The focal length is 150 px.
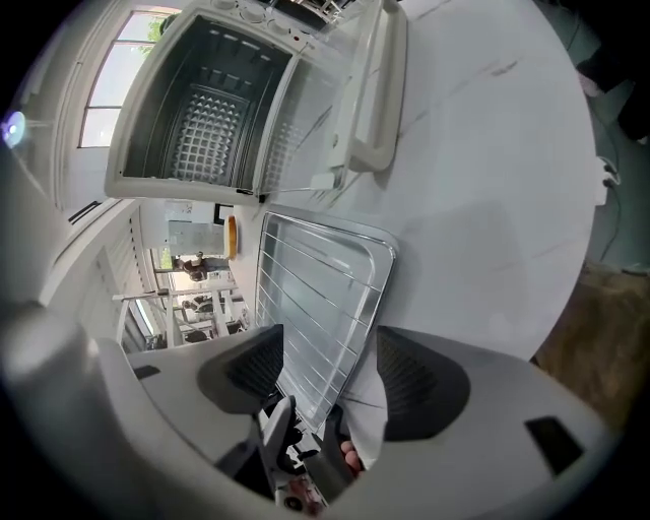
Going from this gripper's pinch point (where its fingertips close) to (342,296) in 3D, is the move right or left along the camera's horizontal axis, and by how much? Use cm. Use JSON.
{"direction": "right", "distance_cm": 2.2}

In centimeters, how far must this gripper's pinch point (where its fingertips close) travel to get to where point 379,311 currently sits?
5.4

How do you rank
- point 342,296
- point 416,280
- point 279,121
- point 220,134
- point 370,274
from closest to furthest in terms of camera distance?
point 416,280 → point 370,274 → point 342,296 → point 279,121 → point 220,134

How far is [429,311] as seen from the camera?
0.096 meters

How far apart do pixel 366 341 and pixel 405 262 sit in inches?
3.28

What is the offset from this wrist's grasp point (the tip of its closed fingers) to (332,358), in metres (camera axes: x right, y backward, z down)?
(0.012, -0.058, 0.071)

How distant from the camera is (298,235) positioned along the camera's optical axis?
205 mm

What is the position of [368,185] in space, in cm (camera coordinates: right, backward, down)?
(3.6, -12.9, -6.3)

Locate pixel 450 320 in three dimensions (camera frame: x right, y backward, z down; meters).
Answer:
(0.085, -0.085, 0.045)

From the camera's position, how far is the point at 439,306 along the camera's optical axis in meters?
0.092

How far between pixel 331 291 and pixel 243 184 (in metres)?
0.454

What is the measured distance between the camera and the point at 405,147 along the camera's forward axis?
0.334ft

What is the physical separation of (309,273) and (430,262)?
13.6 cm

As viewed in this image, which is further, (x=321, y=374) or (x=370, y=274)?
(x=321, y=374)

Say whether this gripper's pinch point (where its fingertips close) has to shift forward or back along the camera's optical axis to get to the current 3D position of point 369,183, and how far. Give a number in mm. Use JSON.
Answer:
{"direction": "forward", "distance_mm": 22}

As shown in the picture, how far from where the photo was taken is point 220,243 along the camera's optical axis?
3.525 meters

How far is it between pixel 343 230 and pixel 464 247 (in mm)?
101

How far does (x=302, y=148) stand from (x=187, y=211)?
167.85 inches

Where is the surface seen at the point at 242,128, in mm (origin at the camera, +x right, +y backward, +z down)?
(-261, -351, -385)

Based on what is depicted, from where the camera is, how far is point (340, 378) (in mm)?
154

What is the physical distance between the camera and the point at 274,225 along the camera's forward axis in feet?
0.795

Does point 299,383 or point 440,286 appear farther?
point 299,383

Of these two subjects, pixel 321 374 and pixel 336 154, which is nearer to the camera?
pixel 336 154

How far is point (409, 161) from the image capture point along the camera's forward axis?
0.332ft

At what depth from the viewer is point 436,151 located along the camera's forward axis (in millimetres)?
86

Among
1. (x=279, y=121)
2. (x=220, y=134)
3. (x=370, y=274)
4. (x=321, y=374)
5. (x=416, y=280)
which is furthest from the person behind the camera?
(x=220, y=134)

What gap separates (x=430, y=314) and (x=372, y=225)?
0.084m
